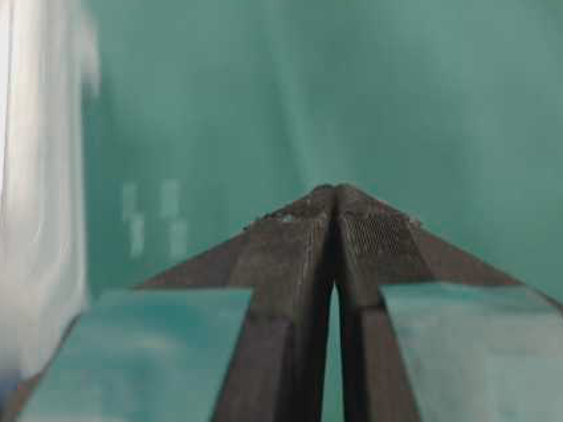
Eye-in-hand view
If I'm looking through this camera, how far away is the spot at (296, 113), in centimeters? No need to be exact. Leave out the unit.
49
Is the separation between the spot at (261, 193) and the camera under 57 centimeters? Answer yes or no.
yes
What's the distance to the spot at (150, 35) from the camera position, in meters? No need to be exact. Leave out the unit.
0.53
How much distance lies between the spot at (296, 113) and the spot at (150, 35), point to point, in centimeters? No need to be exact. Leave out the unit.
11
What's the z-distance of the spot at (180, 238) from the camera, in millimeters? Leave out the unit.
432
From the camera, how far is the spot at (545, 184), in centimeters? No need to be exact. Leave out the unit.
47
